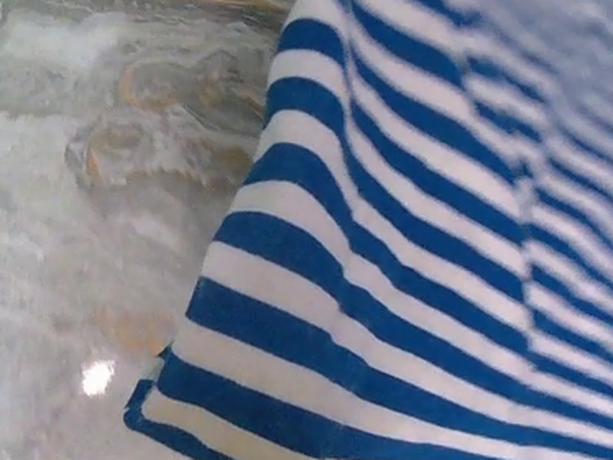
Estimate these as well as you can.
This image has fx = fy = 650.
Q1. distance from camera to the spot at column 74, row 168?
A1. Roughly 20.8 cm.

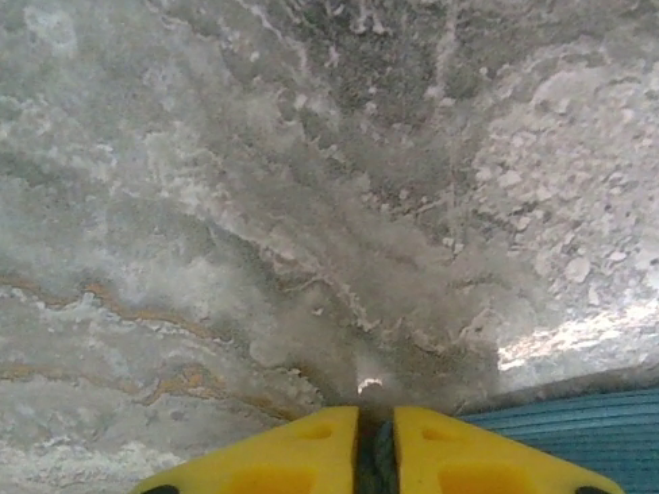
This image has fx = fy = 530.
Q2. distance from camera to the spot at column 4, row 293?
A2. Roughly 8.7 cm.

